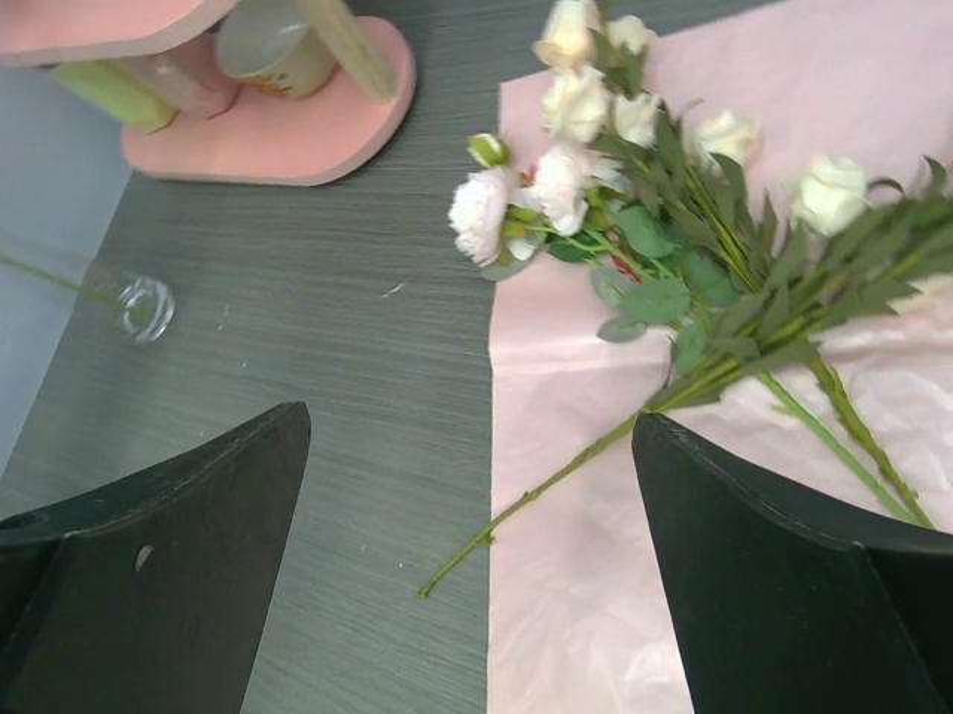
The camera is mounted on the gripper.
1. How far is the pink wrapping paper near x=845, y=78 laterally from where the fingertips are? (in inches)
9.6 to the right
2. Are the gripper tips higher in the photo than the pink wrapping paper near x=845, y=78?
no
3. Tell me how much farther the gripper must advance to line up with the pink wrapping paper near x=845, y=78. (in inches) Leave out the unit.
11.9
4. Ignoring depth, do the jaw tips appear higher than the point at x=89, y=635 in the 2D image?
yes
